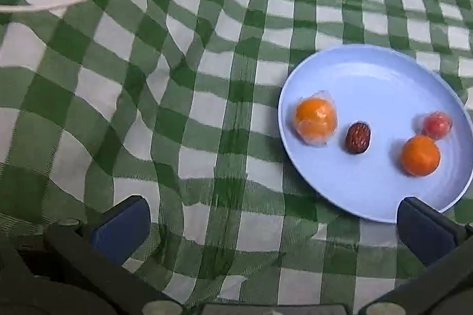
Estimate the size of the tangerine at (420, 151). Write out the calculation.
Actual size ≈ 3.6 cm
Edge pixels: (420, 135), (420, 176)
Size in the image = 176 − 135 = 41 px
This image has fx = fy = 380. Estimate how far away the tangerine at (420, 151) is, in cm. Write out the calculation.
Depth = focal length × actual size ÷ size in the image = 380 × 3.6 ÷ 41 = 33.4 cm
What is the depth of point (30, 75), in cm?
18.5
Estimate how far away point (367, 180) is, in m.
0.323
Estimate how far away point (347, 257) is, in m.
0.282
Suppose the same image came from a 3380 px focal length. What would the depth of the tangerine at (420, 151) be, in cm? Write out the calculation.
Depth = focal length × actual size ÷ size in the image = 3380 × 3.6 ÷ 41 = 296.8 cm
